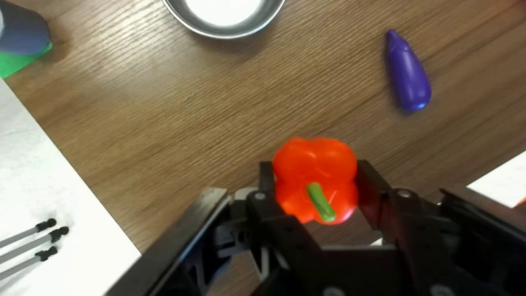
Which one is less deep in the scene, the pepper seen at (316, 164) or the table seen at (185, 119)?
the pepper
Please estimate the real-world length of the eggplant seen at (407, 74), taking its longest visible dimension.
about 88 millimetres
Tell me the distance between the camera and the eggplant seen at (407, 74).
about 311 millimetres
